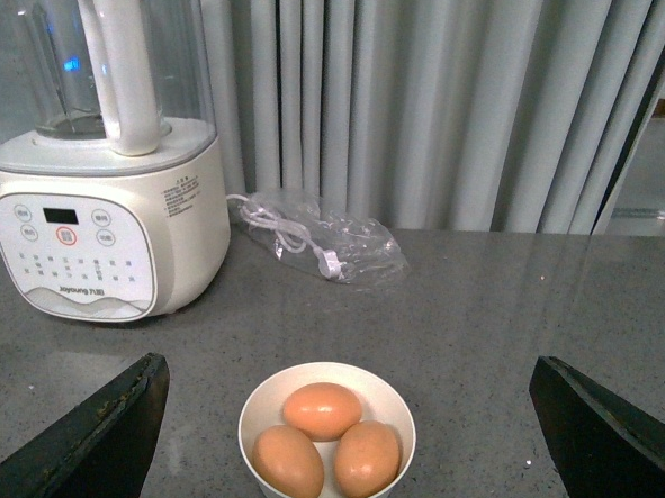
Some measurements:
What's the straight-line gap from fingertip to the round white bowl near 329,487 (centimeters)? Format: JSON Answer: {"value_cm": 23.8}
